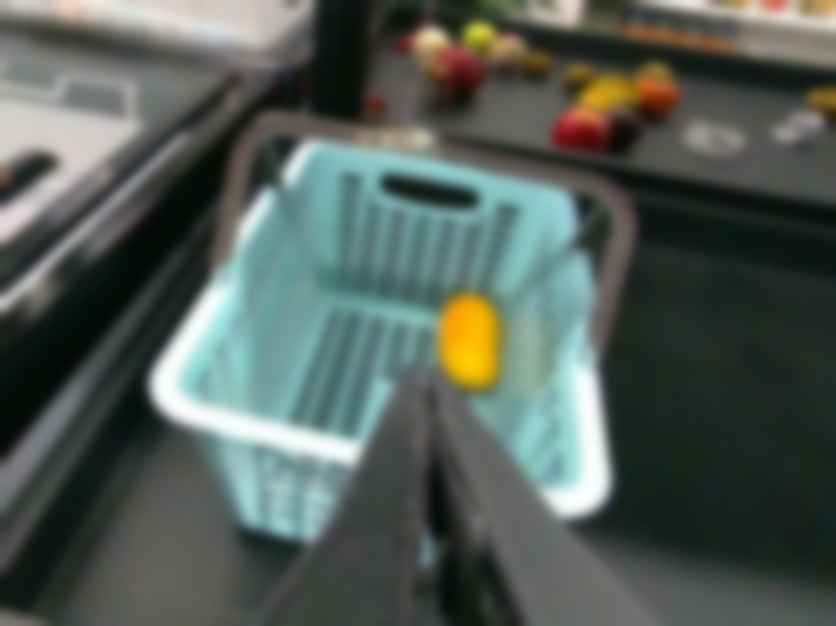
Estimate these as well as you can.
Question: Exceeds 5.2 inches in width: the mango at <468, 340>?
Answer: No.

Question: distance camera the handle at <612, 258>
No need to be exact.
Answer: 17 inches.

